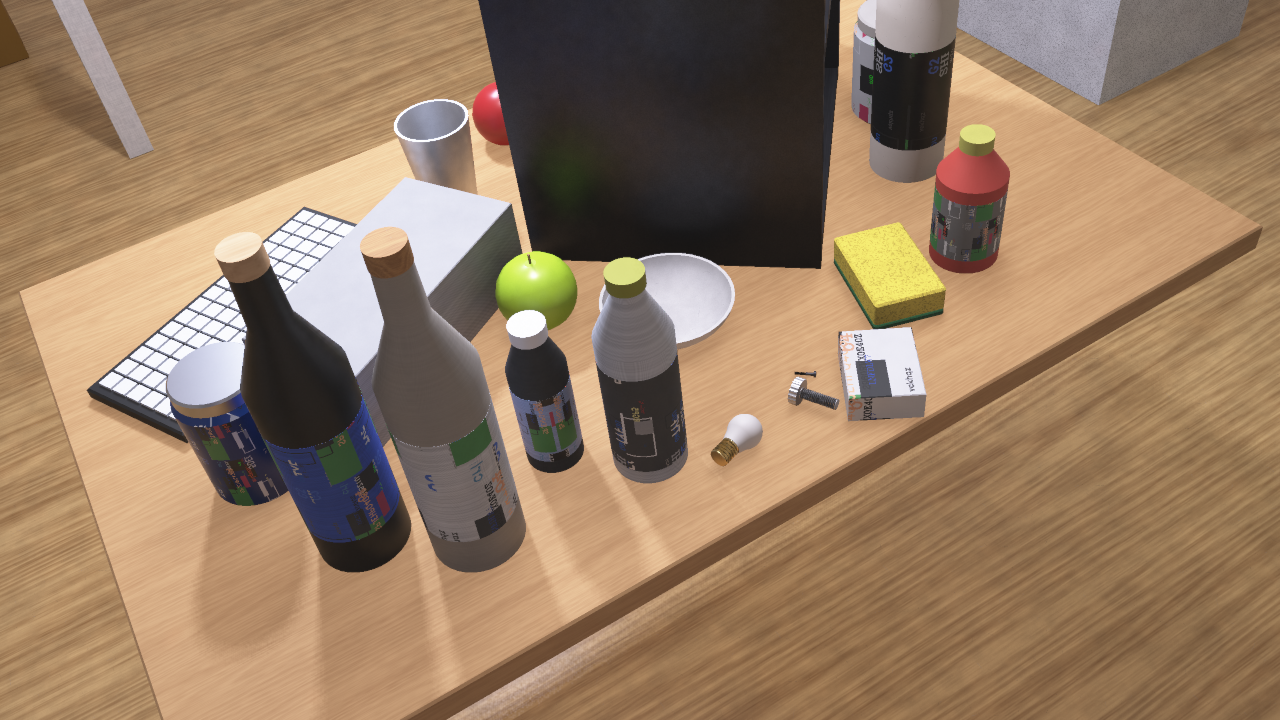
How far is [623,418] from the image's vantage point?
90.1 cm

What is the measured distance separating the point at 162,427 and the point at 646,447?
44.8cm

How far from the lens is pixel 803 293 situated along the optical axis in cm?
109.5

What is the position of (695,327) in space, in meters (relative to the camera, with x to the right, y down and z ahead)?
(0.051, -0.030, 1.071)

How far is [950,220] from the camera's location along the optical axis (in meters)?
1.06

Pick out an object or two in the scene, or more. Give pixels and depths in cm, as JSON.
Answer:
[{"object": "box", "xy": [881, 374], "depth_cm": 97.2}, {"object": "sponge", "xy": [888, 276], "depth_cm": 105.3}]

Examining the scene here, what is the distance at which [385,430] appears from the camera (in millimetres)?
1005

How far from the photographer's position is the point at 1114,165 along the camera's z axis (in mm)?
1184

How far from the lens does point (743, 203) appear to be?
1077 millimetres

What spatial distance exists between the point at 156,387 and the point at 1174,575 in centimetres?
134.6

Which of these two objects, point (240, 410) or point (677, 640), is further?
point (677, 640)

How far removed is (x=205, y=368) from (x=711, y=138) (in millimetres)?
468

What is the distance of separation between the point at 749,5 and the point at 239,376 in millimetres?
500

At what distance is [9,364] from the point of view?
2199mm

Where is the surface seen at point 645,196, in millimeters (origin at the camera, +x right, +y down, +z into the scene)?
(5, -153, 1090)

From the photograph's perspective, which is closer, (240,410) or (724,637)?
(240,410)

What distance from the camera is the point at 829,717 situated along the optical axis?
1.53m

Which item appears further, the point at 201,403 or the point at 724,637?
the point at 724,637
